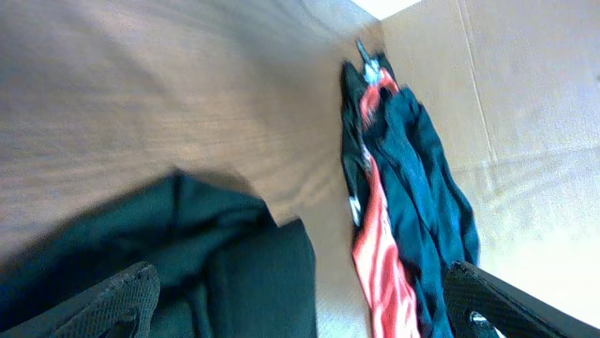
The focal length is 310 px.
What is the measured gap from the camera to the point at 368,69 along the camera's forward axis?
0.61m

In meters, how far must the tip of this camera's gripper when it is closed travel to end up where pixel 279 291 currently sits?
0.10

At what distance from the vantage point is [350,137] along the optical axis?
0.47m

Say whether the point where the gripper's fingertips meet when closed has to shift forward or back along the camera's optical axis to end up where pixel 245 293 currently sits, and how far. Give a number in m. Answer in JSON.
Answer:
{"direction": "forward", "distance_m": 0.079}

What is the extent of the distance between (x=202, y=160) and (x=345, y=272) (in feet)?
0.82

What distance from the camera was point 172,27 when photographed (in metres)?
0.25

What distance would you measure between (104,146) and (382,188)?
1.284 ft

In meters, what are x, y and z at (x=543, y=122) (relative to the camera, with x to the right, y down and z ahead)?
(0.491, -0.096, 0.614)

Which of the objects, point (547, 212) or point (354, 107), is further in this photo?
point (547, 212)

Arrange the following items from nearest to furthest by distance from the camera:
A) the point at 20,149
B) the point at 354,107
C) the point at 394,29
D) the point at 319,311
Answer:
the point at 20,149 → the point at 319,311 → the point at 354,107 → the point at 394,29

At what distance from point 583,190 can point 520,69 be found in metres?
0.27

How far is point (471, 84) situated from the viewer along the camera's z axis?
670 mm

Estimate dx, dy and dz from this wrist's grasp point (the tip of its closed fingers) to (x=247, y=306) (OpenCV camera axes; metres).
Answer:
(-0.029, 0.043, 0.075)

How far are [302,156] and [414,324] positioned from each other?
0.34m

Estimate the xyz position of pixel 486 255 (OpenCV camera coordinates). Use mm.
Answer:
(429, 201, 704)

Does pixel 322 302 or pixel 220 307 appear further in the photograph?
pixel 322 302

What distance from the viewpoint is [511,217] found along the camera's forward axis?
2.191 ft

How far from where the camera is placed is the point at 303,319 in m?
0.18

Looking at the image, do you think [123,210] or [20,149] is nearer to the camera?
[20,149]

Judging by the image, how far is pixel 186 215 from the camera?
0.673 feet

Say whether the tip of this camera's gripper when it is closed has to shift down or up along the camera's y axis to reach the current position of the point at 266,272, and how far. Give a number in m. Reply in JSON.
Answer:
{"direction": "down", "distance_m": 0.030}

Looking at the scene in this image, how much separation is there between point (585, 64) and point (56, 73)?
2.605 ft

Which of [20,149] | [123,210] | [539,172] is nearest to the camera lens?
[20,149]

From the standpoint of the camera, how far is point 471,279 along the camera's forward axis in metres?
0.08

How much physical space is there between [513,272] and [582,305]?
12.7 cm

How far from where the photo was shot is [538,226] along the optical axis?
0.65 m

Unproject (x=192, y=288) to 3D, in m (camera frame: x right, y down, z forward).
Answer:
(-0.061, 0.066, 0.168)
